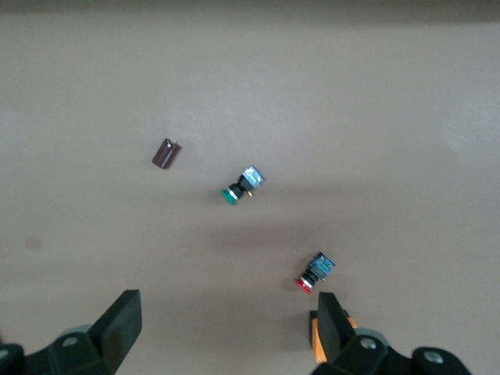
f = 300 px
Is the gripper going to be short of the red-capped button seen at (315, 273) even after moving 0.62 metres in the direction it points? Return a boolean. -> False
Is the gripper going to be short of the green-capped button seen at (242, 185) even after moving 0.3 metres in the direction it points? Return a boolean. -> True
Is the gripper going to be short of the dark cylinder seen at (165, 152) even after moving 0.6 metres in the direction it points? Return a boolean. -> False
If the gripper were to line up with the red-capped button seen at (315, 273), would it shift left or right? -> Right.
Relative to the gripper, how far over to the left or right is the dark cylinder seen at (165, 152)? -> Left: 5.6 inches.
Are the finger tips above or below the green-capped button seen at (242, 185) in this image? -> Below.
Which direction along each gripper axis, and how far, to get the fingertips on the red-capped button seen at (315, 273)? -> Right: 5.3 inches, down: 5.9 inches, forward: 15.7 inches.
